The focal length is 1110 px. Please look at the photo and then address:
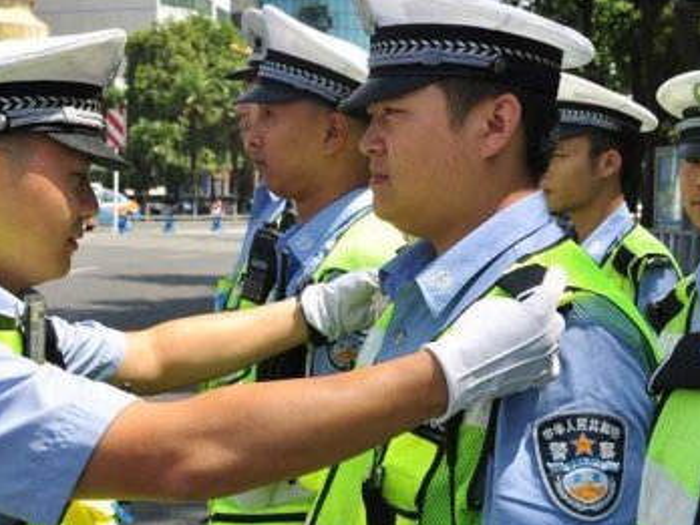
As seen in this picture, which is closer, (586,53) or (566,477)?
(566,477)

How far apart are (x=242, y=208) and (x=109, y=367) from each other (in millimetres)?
60130

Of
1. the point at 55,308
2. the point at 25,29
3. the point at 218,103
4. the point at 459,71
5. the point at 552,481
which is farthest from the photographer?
the point at 25,29

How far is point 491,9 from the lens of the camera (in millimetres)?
2229

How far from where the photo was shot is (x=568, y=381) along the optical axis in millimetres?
1896

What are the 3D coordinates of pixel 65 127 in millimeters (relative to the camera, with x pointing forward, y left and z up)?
(2255, 568, 269)

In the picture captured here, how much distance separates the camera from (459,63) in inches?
88.2

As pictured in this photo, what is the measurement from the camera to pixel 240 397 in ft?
6.14

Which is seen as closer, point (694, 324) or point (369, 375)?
point (369, 375)

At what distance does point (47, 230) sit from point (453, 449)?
93 cm

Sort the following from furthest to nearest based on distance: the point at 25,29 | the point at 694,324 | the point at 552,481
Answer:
the point at 25,29 → the point at 694,324 → the point at 552,481

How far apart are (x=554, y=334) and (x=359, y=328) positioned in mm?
1197

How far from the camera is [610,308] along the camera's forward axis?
201cm

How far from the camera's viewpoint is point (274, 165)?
3.72m

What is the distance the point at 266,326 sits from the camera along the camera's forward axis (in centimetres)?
300

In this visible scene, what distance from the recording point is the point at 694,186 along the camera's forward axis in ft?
14.2

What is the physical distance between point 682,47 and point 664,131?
6.33 meters

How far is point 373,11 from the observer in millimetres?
2388

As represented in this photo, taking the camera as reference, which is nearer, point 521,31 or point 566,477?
point 566,477

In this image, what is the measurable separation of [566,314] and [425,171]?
1.53 ft

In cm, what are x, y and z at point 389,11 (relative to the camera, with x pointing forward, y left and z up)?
(235, -8, 53)

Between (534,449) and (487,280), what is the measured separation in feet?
1.35

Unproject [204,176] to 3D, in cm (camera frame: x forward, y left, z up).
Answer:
(6313, 819, 487)
